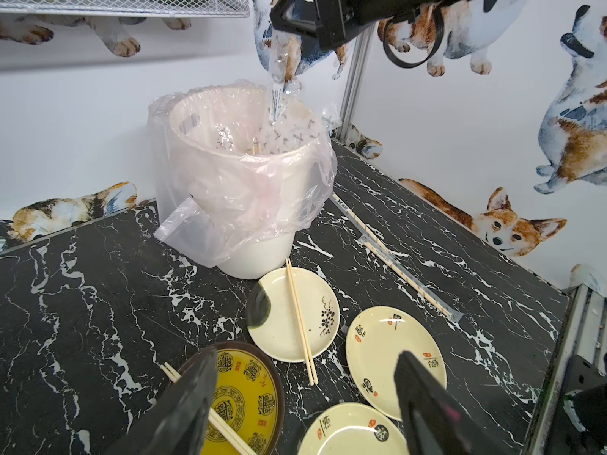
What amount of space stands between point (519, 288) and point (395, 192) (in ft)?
1.08

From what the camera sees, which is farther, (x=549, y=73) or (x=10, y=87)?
(x=549, y=73)

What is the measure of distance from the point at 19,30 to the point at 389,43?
0.72 metres

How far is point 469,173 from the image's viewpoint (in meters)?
0.64

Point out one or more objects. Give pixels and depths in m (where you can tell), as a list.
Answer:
- clear packaging sleeve (277, 84)
- yellow plate (252, 397): 0.336 m

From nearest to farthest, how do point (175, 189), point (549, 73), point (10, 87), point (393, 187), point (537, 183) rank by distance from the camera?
point (175, 189) → point (10, 87) → point (549, 73) → point (537, 183) → point (393, 187)

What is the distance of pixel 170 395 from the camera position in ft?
0.22

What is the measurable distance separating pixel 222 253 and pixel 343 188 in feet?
1.47

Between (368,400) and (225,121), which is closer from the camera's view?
(368,400)

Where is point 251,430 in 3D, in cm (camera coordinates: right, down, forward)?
(-6.3, 22.9, 31.2)

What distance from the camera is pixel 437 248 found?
1.849 feet

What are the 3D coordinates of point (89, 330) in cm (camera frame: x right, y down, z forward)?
(-30.4, 13.7, 37.0)

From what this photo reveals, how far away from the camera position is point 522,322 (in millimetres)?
465

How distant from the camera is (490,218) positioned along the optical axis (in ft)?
2.09

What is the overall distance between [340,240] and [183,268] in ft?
1.00

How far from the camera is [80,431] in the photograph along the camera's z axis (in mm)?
299

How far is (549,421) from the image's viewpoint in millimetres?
361

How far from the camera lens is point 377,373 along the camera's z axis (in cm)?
37.3
